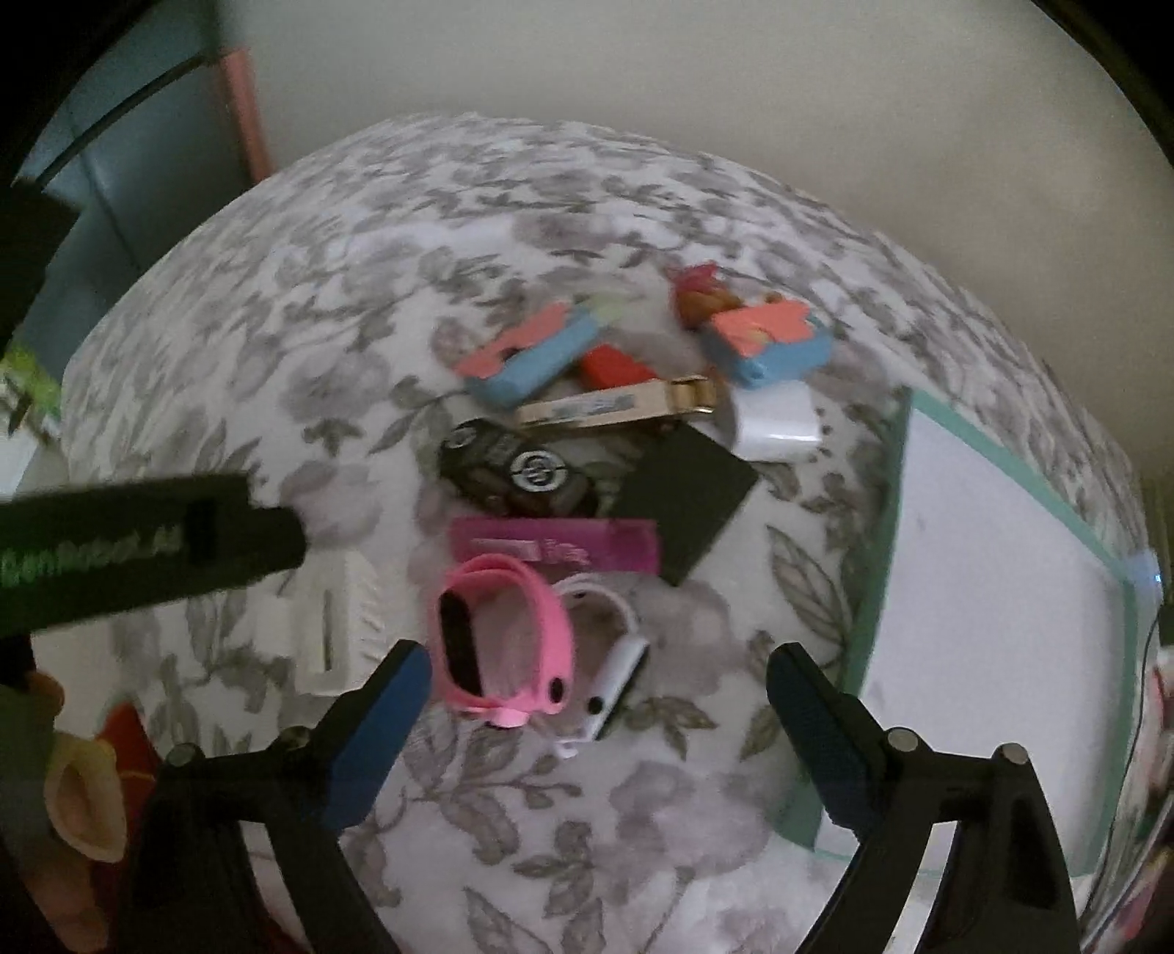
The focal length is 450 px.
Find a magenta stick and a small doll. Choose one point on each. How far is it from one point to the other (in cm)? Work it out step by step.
Magenta stick: pixel (557, 543), depth ≈ 15.7 cm
Small doll: pixel (698, 293), depth ≈ 21.6 cm
Difference across the image ≈ 14.6 cm
Depth difference = 21.6 - 15.7 = 5.9 cm
Distance = √(difference across the image² + depth difference²) = √(14.6² + 5.9²) = 15.7 cm
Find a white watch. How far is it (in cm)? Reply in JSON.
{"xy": [608, 660], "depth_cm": 13.6}
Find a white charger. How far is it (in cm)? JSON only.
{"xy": [777, 422], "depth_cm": 18.4}
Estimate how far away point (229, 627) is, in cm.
15.5
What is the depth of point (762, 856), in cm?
13.1
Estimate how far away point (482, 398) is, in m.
0.204
